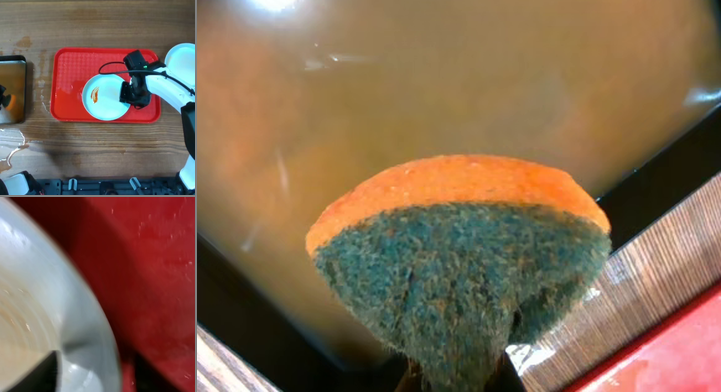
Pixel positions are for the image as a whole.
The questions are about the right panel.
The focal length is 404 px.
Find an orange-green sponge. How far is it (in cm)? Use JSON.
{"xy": [462, 256], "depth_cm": 6.8}
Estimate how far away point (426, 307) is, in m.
0.069
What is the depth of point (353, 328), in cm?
19.7
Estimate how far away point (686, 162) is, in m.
0.196
